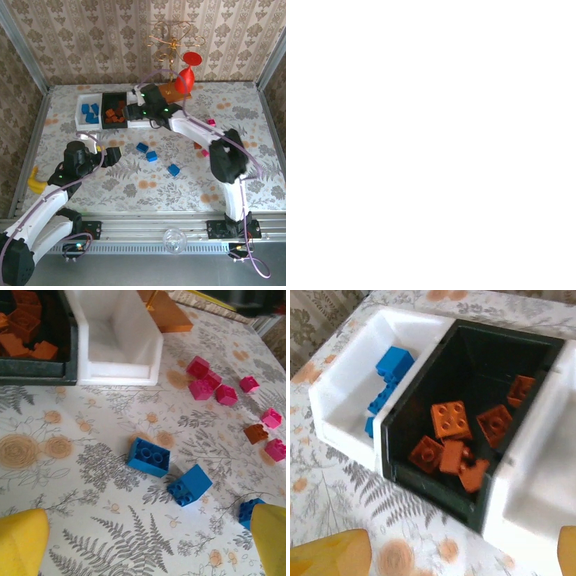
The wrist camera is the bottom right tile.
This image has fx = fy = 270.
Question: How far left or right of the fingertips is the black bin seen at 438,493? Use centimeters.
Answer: 2.1 cm left.

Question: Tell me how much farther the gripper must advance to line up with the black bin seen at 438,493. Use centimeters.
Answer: 13.4 cm.

